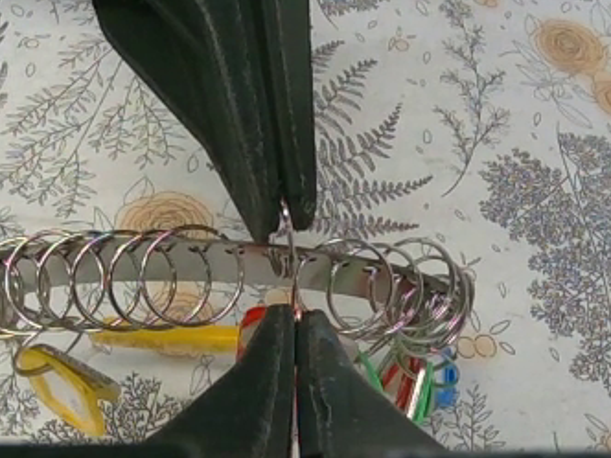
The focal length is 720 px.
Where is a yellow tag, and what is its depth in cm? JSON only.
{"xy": [67, 385], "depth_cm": 24.7}
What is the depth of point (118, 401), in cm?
25.2
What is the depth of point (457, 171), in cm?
32.4
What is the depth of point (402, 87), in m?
0.35
